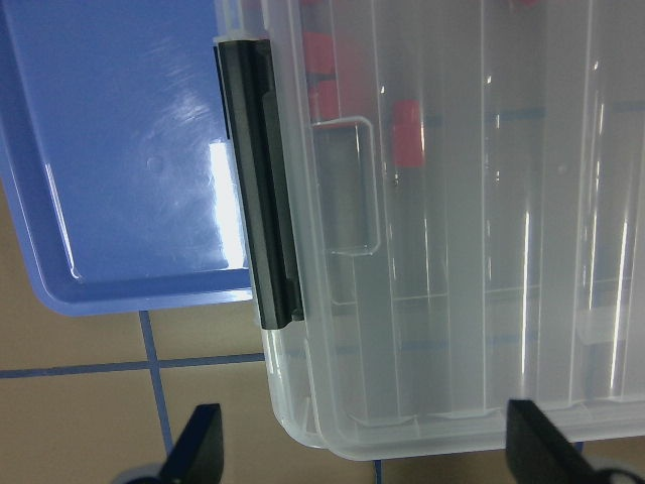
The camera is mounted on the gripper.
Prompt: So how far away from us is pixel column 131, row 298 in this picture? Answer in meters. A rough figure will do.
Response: 0.46 meters.

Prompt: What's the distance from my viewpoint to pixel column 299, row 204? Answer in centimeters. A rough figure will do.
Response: 29 centimeters.

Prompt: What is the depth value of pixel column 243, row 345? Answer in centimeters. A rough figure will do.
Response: 50 centimeters.

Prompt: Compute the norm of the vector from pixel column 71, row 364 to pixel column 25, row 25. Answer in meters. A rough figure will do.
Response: 0.34 meters.

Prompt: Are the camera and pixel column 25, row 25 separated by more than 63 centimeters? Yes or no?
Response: No.

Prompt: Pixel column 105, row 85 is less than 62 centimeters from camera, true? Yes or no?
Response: Yes.

